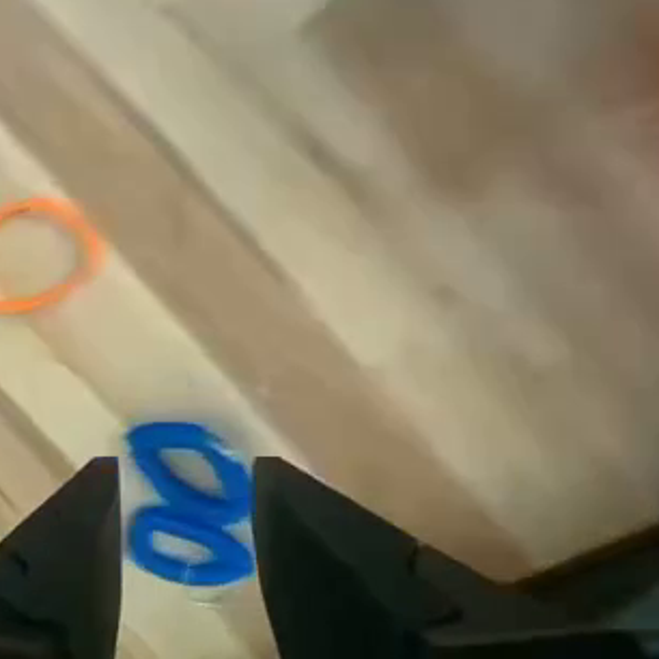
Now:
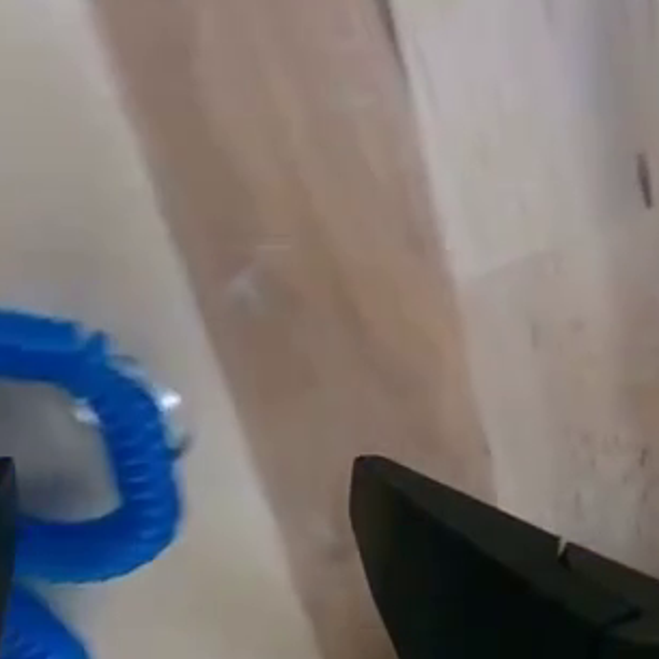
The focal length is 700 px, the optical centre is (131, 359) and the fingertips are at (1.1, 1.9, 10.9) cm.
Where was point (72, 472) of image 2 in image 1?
[211, 482]
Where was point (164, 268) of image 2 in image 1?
[230, 389]
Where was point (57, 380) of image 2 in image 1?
[192, 447]
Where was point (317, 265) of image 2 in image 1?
[297, 374]
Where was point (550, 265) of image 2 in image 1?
[416, 349]
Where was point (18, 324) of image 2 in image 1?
[174, 426]
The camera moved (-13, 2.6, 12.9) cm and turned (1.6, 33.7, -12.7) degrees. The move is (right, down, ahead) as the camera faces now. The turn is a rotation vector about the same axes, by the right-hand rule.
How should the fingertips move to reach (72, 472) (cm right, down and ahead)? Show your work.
In image 1: (211, 482)
Lens distortion: small
With the camera's turn undone = (211, 482) rotated by (-1.6, -33.7, 12.7) degrees = (-264, 486)
Parallax in x = -264 - 72 = -336 px
Pixels from centre = -264 - 131 = -395 px
Depth = (focal length × move right - pixels from centre × move ahead) / parallax = (700 × (-13) - (-395) × 12.9) / (-336) = (-9100 - (-5095.5)) / (-336) = -4004.5 / (-336) = 11.9 cm
Right of the camera = (x - centre x) × depth / focal length = (72 - 131) × 11.9 / 700 = -1.0 cm
Down from the camera = (y - centre y) × depth / focal length = (472 - 359) × 11.9 / 700 = 1.9 cm
From the fingertips = (right, down, depth) - fingertips = (-1.0, 1.9, 11.9) - (1.1, 1.9, 10.9) = (-2.1, 0.0, 1.0) cm
Between the fingers? maybe
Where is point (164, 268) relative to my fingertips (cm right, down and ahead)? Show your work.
In image 1: (230, 389)
Lens distortion: small
With the camera's turn undone = (230, 389) rotated by (-1.6, -33.7, 12.7) degrees = (-215, 386)
Parallax in x = -215 - 164 = -379 px
Pixels from centre = -215 - 131 = -346 px
Depth = (focal length × move right - pixels from centre × move ahead) / parallax = (700 × (-13) - (-346) × 12.9) / (-379) = (-9100 - (-4463.4)) / (-379) = -4636.6 / (-379) = 12.2 cm
Right of the camera = (x - centre x) × depth / focal length = (164 - 131) × 12.2 / 700 = 0.6 cm
Down from the camera = (y - centre y) × depth / focal length = (268 - 359) × 12.2 / 700 = -1.6 cm
From the fingertips = (right, down, depth) - fingertips = (0.6, -1.6, 12.2) - (1.1, 1.9, 10.9) = (-0.5, -3.5, 1.3) cm
Between the fingers? no
